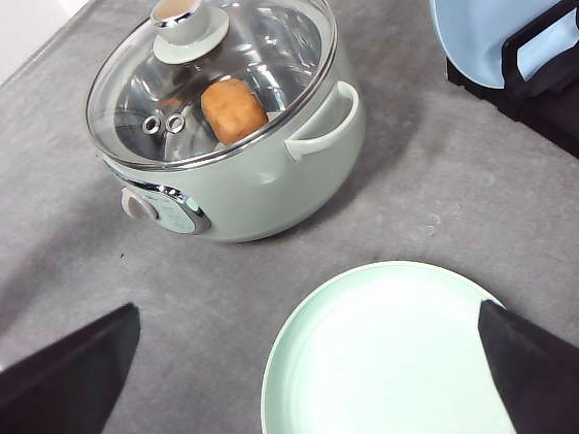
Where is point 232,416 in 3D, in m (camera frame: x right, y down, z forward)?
(-0.046, 0.161, 0.384)

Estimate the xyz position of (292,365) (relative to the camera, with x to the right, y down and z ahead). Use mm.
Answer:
(2, 118, 374)

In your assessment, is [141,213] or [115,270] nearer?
[141,213]

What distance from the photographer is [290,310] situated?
1.368 ft

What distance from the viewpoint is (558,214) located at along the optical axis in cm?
38.4

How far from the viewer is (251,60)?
0.508 meters

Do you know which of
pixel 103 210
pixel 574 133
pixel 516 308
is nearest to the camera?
pixel 516 308

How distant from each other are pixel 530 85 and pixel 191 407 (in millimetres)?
424

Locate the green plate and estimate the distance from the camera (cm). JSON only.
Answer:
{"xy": [383, 362], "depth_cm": 36.0}

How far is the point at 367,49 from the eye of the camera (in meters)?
0.571

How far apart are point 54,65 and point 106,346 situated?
0.830 m

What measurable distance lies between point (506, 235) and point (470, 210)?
3.8 cm

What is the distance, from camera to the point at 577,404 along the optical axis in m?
0.076

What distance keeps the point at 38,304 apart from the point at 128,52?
0.929ft

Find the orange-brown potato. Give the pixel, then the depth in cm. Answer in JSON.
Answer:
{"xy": [234, 110], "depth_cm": 43.8}

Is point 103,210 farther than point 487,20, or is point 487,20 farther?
point 103,210

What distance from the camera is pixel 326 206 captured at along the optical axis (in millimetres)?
464

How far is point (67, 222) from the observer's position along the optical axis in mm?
572

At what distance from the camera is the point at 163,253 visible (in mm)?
499
